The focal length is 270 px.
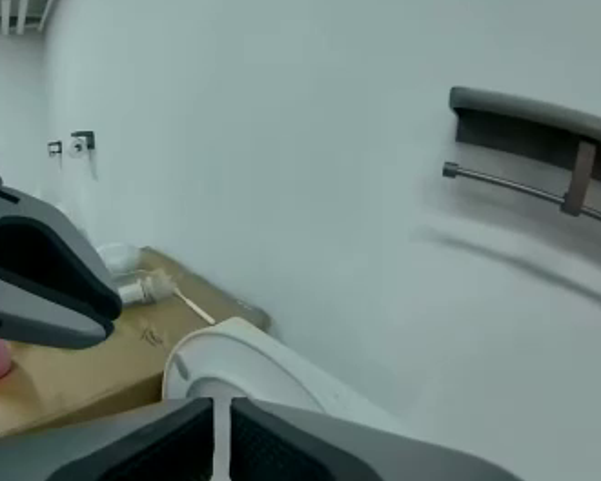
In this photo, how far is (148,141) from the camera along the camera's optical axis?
82.2 centimetres

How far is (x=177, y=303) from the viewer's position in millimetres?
615

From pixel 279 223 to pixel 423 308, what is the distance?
0.999ft

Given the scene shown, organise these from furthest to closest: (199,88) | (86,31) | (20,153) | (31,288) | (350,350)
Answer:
(20,153) → (86,31) → (199,88) → (350,350) → (31,288)

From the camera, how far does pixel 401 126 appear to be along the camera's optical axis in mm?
402

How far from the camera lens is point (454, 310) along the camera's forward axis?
39.6 centimetres

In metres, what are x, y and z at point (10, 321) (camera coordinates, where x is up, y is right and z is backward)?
(-0.038, -0.138, -0.082)

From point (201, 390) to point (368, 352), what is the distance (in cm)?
30.4

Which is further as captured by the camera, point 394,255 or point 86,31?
point 86,31

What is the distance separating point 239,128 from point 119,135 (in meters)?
0.75

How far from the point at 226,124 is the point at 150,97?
419mm

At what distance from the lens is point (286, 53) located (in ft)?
1.57

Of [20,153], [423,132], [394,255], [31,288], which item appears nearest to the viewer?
[31,288]

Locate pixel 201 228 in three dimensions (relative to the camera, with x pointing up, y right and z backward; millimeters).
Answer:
(36, -269, -725)

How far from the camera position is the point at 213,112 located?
61.7cm

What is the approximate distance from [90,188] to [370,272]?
1.70m

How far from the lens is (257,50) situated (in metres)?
0.51

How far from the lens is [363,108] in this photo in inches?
16.85

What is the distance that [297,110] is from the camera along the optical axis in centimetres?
49.4

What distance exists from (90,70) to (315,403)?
5.851ft

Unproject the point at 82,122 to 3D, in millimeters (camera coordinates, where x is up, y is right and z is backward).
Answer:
(767, -1262, -1282)

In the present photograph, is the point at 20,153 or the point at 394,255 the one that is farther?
the point at 20,153

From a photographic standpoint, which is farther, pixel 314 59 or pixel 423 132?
pixel 314 59
